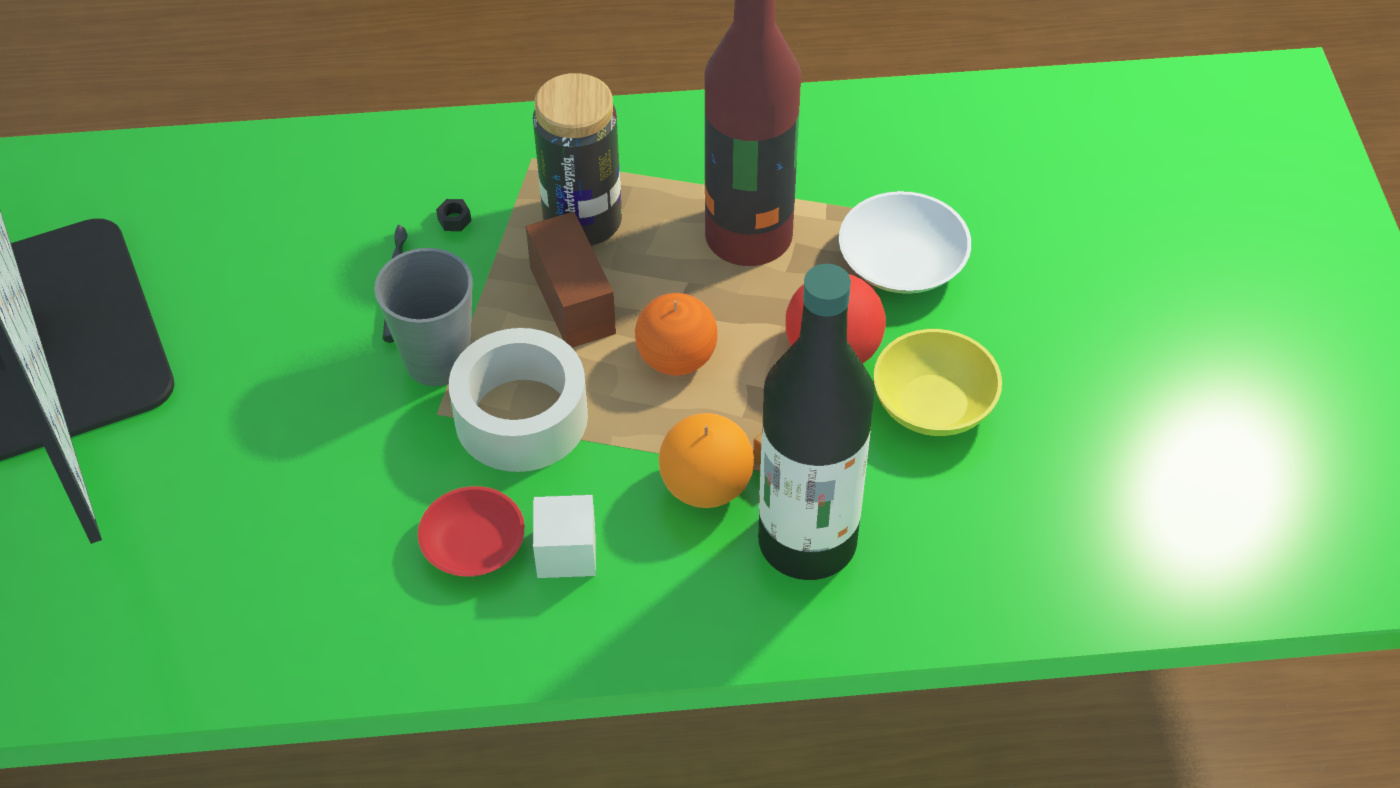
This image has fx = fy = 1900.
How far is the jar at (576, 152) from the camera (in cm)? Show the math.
Real size ≈ 13.0 cm
Edges: (572, 73), (581, 226)
Size in the image = √((581 − 572)² + (226 − 73)²) = 153 px
Distance = focal length × real size / size in the image = 1900 × 13.0 / 153 = 161.4 cm
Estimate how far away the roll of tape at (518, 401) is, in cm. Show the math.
Real size ≈ 11.5 cm
Edges: (510, 329), (526, 470)
Size in the image = √((526 − 510)² + (470 − 329)²) = 142 px
Distance = focal length × real size / size in the image = 1900 × 11.5 / 142 = 153.9 cm
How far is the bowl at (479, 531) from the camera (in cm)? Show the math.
Real size ≈ 8.0 cm
Edges: (418, 531), (524, 531)
Size in the image = 524 − 418 = 106 px
Distance = focal length × real size / size in the image = 1900 × 8.0 / 106 = 143.4 cm
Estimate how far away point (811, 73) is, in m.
2.820
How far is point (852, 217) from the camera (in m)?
1.615
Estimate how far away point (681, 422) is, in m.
1.447
